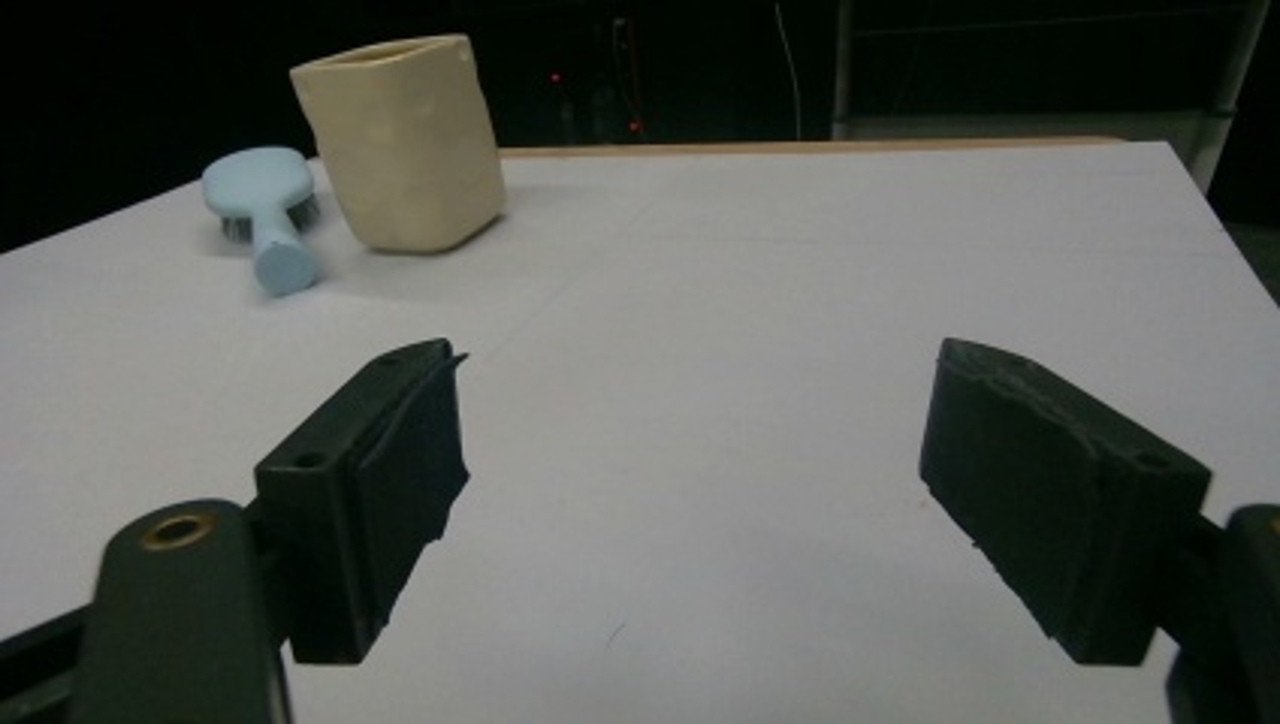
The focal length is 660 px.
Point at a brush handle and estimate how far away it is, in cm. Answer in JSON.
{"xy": [285, 266], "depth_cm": 36.1}
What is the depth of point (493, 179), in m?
0.400
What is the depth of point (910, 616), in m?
0.154
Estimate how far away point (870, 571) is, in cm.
16.6
